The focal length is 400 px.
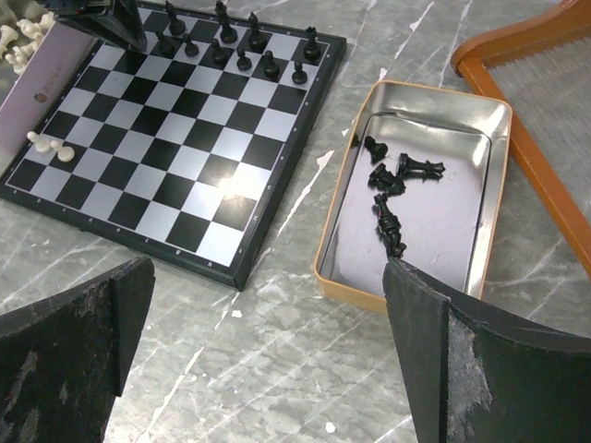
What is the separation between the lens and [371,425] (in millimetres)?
294

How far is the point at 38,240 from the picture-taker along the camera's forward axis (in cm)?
38.1

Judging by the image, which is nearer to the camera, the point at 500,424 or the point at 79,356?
the point at 500,424

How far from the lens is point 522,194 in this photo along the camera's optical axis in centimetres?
35.2

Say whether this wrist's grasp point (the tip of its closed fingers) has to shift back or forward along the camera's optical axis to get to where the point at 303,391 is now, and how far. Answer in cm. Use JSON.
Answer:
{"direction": "forward", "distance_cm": 15.8}

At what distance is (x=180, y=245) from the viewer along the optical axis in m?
0.346

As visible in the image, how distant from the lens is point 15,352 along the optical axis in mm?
73

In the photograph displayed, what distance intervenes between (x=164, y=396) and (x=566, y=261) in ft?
1.113

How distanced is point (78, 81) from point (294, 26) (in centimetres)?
25.1

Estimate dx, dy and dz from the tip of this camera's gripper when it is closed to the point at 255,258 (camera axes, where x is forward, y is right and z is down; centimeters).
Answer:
(20.1, -2.5, 1.5)

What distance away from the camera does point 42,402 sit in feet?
0.264

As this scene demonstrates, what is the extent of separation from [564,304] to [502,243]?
6.3 centimetres

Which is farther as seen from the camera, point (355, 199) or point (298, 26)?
point (298, 26)

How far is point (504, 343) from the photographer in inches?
2.79

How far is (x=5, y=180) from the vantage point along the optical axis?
394mm

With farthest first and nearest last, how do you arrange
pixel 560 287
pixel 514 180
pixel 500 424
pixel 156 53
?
pixel 156 53, pixel 514 180, pixel 560 287, pixel 500 424

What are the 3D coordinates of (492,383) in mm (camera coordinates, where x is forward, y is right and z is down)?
(74, 36, 30)

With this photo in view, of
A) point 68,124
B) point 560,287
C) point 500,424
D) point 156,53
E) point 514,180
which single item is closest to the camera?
point 500,424

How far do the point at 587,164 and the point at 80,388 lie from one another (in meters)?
0.414

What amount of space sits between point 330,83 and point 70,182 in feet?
0.916

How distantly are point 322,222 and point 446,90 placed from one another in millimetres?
153

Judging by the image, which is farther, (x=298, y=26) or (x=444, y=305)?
(x=298, y=26)

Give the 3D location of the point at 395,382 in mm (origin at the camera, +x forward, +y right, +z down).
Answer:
(304, 75, 121)

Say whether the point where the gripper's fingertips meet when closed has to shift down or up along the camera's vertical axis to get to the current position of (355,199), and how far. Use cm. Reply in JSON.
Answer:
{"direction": "up", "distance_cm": 3.8}

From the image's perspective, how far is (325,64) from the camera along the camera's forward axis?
410mm

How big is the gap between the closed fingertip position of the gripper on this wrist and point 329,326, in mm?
191

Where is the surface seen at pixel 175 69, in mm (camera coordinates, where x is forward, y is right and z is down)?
(427, -129, -164)
